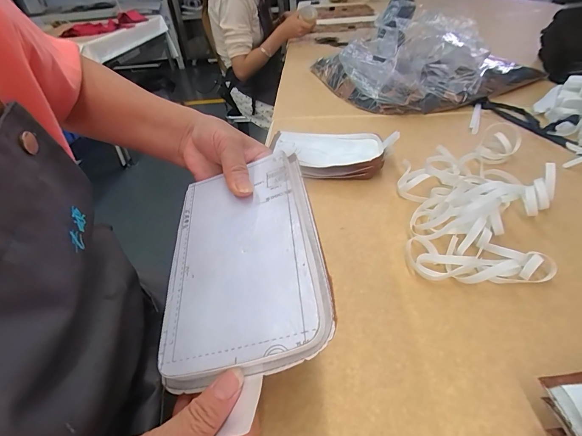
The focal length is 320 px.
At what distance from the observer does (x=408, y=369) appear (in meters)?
0.270

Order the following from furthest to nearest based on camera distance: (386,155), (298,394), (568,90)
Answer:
(568,90) → (386,155) → (298,394)

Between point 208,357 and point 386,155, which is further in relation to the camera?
point 386,155

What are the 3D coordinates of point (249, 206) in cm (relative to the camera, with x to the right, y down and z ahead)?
(-3.6, -1.0, 28.1)

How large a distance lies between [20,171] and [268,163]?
0.589 feet

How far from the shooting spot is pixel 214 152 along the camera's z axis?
0.301 m

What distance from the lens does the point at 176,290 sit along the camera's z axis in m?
0.252

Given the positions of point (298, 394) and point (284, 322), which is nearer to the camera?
point (284, 322)

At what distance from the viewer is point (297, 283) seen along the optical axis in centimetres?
21.8

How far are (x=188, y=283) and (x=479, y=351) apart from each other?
252mm

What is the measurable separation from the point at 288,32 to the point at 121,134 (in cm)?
115.5

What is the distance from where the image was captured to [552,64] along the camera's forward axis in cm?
82.0

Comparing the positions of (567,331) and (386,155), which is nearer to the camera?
(567,331)

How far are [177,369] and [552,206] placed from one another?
18.85 inches

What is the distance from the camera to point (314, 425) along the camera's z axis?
0.792 ft

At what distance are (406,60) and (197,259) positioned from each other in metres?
0.765

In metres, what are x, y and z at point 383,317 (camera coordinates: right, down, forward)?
(0.089, 0.096, 0.309)

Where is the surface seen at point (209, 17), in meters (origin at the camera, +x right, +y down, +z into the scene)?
(-0.317, -0.783, 1.259)

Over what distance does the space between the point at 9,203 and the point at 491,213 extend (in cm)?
41.2

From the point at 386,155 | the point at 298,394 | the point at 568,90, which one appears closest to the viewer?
the point at 298,394

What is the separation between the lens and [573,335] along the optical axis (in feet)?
0.929

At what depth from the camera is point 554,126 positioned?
546 millimetres

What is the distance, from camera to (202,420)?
18.2 cm
